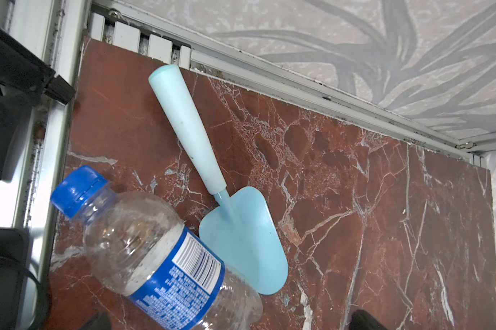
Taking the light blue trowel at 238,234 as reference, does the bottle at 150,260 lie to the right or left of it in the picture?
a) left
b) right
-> a
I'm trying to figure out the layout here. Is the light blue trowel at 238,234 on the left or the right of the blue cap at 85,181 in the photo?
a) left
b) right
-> b
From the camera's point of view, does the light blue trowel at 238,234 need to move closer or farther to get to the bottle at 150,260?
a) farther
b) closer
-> b
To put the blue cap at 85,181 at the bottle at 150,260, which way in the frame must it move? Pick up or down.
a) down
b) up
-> a
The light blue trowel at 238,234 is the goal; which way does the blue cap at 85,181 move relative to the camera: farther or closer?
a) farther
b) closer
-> a
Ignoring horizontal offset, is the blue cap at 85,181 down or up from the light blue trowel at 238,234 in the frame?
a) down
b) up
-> b
